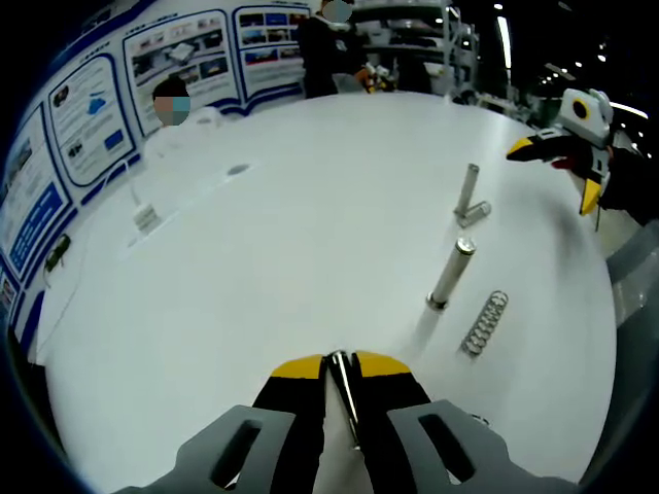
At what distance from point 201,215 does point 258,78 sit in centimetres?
212.8

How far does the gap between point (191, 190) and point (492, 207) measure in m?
0.44

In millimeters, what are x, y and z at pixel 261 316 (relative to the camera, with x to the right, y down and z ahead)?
(-52, 45, 144)

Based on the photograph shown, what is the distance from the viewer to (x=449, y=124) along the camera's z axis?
49.2 cm

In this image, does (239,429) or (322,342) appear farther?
(322,342)

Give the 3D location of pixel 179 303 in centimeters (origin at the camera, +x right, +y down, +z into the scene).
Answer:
(-13.5, 4.4, 15.2)

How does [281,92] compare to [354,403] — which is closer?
[354,403]

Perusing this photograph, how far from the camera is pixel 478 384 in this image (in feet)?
0.31

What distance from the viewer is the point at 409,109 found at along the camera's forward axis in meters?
0.62

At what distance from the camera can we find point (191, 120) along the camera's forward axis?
0.80m

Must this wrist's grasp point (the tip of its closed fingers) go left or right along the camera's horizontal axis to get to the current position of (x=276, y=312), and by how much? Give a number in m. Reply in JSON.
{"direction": "left", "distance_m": 0.044}

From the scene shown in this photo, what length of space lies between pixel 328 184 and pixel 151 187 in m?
0.44

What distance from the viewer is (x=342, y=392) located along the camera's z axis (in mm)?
104

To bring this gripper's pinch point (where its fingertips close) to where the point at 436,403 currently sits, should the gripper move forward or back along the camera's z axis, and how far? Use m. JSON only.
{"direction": "back", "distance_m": 0.063}

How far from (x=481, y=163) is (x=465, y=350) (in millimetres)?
337

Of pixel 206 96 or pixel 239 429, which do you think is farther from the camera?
pixel 206 96

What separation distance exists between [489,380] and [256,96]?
236.8cm

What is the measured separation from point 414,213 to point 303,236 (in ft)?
0.37

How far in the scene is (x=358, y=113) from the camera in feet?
1.83

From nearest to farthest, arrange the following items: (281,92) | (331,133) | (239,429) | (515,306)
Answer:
1. (239,429)
2. (515,306)
3. (331,133)
4. (281,92)

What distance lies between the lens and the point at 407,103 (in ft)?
2.40

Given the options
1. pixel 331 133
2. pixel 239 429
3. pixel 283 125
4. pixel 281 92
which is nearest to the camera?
pixel 239 429

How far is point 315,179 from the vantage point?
0.878 ft

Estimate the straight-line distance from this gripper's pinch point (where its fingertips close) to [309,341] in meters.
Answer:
0.02

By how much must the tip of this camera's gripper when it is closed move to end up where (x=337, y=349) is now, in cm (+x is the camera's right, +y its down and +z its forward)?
(-0.2, 0.1, 1.0)

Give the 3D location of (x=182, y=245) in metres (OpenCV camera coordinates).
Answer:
(-0.172, -0.008, 0.204)

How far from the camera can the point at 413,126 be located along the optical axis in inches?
17.50
